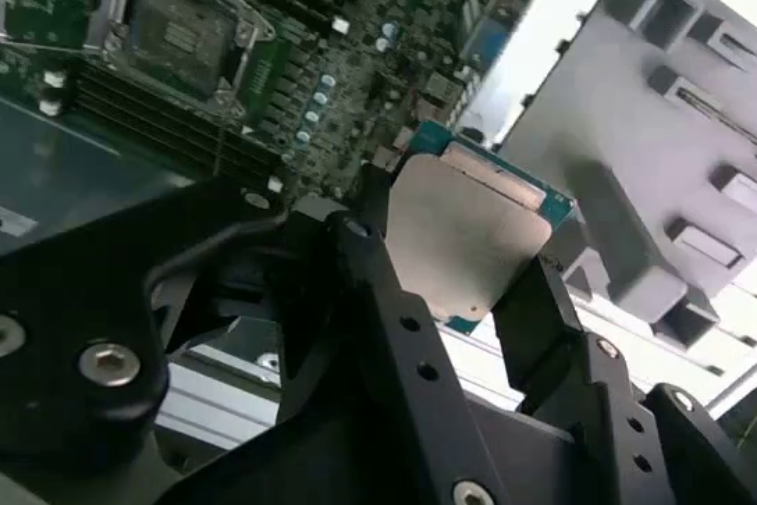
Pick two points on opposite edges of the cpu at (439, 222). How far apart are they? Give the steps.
True span: about 4.2 cm
Edges: (389, 193), (521, 269)
Apparent span = sqrt((521 - 389)^2 + (269 - 193)^2) = 152 px
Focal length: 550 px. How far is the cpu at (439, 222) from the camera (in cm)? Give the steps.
Depth = focal length * true span / apparent span = 550 * 4.2 / 152 = 15.2 cm
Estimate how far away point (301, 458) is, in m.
0.07
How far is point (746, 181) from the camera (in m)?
0.37
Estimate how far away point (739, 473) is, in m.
0.10
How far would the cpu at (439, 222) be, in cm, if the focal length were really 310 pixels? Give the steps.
Depth = focal length * true span / apparent span = 310 * 4.2 / 152 = 8.6 cm
